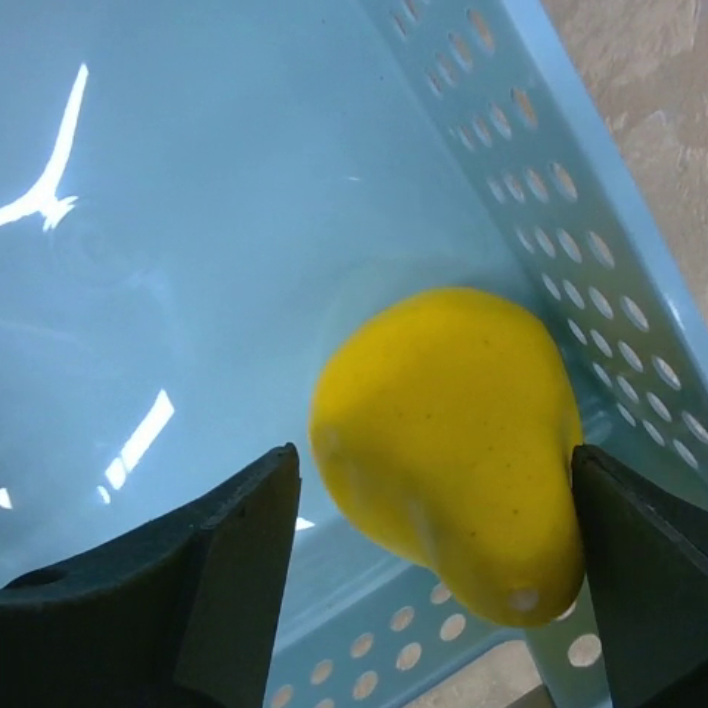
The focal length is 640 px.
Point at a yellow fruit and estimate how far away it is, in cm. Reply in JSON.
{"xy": [447, 434], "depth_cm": 13.2}
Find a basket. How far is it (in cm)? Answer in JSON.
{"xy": [309, 158], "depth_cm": 17.4}
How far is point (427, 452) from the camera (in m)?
0.132
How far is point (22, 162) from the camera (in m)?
0.164
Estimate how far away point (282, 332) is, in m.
0.185
